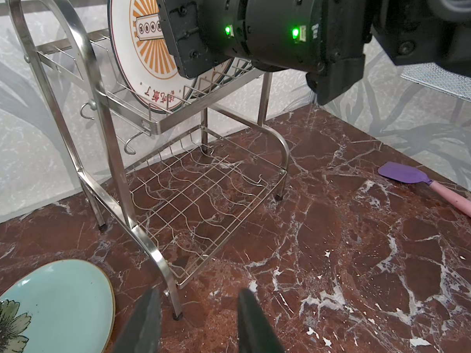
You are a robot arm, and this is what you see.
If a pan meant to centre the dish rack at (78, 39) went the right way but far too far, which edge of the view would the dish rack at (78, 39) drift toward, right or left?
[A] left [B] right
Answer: B
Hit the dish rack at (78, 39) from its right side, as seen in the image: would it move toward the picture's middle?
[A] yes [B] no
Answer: B
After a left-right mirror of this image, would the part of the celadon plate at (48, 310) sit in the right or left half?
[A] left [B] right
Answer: B
